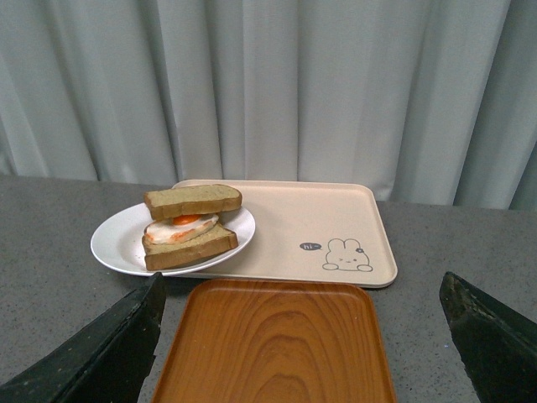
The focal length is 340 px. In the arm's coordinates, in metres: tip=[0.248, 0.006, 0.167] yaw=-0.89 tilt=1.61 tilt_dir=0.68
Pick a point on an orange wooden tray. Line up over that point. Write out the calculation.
Orange wooden tray: at (256, 340)
Where the gripper would land: below the image
Error right in the image ≈ -0.030 m
Error up in the image ≈ 0.175 m
Image right, in the arm's axes = (cos(yaw), sin(yaw)) = (cos(-0.89), sin(-0.89)) = (0.629, -0.777)
Image up, in the arm's axes = (-sin(yaw), cos(yaw)) = (0.777, 0.629)
Move = error right × image right + error up × image up = -0.030 × (0.629, -0.777) + 0.175 × (0.777, 0.629) = (0.117, 0.133) m
Goal = tip + move = (0.248, 0.006) + (0.117, 0.133) = (0.365, 0.139) m
Distance to move = √(0.117² + 0.133²) = 0.177 m
Already lined up (within 0.02 m)? 0.177 ≥ 0.02, so no
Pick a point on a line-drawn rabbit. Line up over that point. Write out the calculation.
Line-drawn rabbit: at (346, 255)
Where the gripper would land: below the image
Error right in the image ≈ 0.093 m
Error up in the image ≈ 0.316 m
Image right, in the arm's axes = (cos(yaw), sin(yaw)) = (cos(-0.89), sin(-0.89)) = (0.629, -0.777)
Image up, in the arm's axes = (-sin(yaw), cos(yaw)) = (0.777, 0.629)
Move = error right × image right + error up × image up = 0.093 × (0.629, -0.777) + 0.316 × (0.777, 0.629) = (0.304, 0.127) m
Goal = tip + move = (0.248, 0.006) + (0.304, 0.127) = (0.552, 0.133) m
Distance to move = √(0.304² + 0.127²) = 0.329 m
Already lined up (within 0.02 m)? 0.329 ≥ 0.02, so no
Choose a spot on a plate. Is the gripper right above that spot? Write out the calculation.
Plate: at (116, 241)
Where the gripper would land: below the image
Error right in the image ≈ -0.237 m
Error up in the image ≈ 0.321 m
Image right, in the arm's axes = (cos(yaw), sin(yaw)) = (cos(-0.89), sin(-0.89)) = (0.629, -0.777)
Image up, in the arm's axes = (-sin(yaw), cos(yaw)) = (0.777, 0.629)
Move = error right × image right + error up × image up = -0.237 × (0.629, -0.777) + 0.321 × (0.777, 0.629) = (0.100, 0.386) m
Goal = tip + move = (0.248, 0.006) + (0.100, 0.386) = (0.348, 0.392) m
Distance to move = √(0.100² + 0.386²) = 0.399 m
Lined up (within 0.02 m)? 0.399 ≥ 0.02, so no
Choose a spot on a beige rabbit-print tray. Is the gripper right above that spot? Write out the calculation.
Beige rabbit-print tray: at (320, 231)
Where the gripper would land: below the image
Error right in the image ≈ 0.064 m
Error up in the image ≈ 0.376 m
Image right, in the arm's axes = (cos(yaw), sin(yaw)) = (cos(-0.89), sin(-0.89)) = (0.629, -0.777)
Image up, in the arm's axes = (-sin(yaw), cos(yaw)) = (0.777, 0.629)
Move = error right × image right + error up × image up = 0.064 × (0.629, -0.777) + 0.376 × (0.777, 0.629) = (0.332, 0.187) m
Goal = tip + move = (0.248, 0.006) + (0.332, 0.187) = (0.580, 0.193) m
Distance to move = √(0.332² + 0.187²) = 0.381 m
Lined up (within 0.02 m)? 0.381 ≥ 0.02, so no
